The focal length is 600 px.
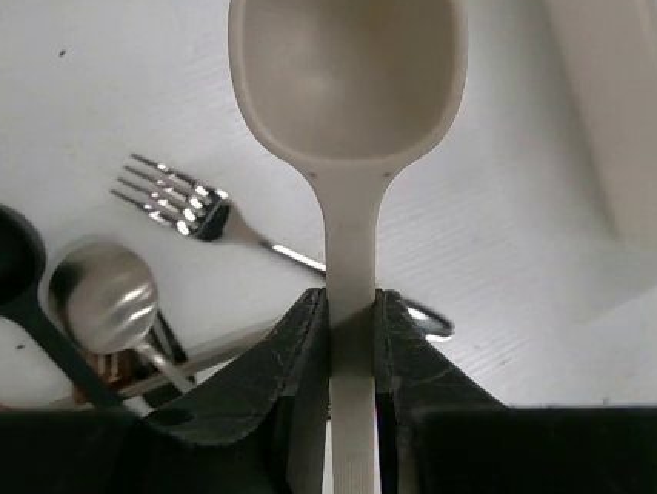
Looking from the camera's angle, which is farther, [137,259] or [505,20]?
[505,20]

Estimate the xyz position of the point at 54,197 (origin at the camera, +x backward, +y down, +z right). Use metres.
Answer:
(-0.291, -0.023, -0.128)

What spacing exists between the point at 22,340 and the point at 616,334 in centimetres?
33.1

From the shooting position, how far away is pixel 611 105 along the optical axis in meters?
0.315

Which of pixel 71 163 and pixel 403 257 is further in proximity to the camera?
pixel 403 257

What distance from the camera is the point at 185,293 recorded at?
30.7 centimetres

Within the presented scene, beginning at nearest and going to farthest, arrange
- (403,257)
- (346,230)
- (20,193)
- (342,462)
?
(346,230) < (342,462) < (20,193) < (403,257)

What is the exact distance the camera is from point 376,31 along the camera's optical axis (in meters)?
0.127

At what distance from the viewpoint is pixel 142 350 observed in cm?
29.3

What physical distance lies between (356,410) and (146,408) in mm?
194

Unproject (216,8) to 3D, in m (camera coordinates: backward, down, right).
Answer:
(-0.301, -0.118, -0.055)

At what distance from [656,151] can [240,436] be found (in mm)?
299

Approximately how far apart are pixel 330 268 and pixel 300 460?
0.149 ft

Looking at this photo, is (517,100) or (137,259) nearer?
(137,259)

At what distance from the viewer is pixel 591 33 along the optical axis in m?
0.307

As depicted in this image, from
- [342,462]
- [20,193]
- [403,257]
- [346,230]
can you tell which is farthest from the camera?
[403,257]

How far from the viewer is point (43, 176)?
0.951 feet

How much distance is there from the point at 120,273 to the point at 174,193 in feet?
0.153

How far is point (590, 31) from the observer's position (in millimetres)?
309

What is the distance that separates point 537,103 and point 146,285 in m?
0.236

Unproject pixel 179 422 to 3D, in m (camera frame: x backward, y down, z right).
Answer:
(-0.072, 0.020, -0.017)

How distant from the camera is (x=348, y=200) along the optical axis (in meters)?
0.123

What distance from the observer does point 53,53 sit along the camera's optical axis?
0.287m
